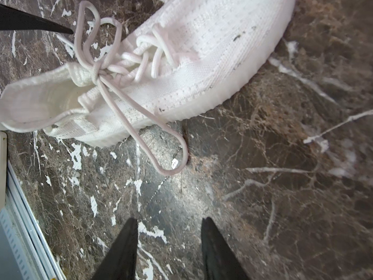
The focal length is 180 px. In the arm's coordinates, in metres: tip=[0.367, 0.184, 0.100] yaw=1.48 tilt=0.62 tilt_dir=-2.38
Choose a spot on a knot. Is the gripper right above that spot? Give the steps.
Knot: pixel (97, 69)
Going straight down, the gripper lands at: (211, 174)
Gap right in the picture ≈ -0.073 m
Gap up in the picture ≈ 0.087 m
Picture right, in the arm's axes = (cos(yaw), sin(yaw)) = (cos(1.48), sin(1.48)) = (0.091, 0.996)
Picture up, in the arm's axes = (-sin(yaw), cos(yaw)) = (-0.996, 0.091)
Move = gap right · picture right + gap up · picture up = -0.073 · (0.091, 0.996) + 0.087 · (-0.996, 0.091) = (-0.093, -0.065) m
New position = tip + move = (0.367, 0.184) + (-0.093, -0.065) = (0.274, 0.119) m
Length of the move = √((-0.093)² + (-0.065)²) = 0.113 m
Lined up (within 0.02 m)? 0.113 ≥ 0.02, so no
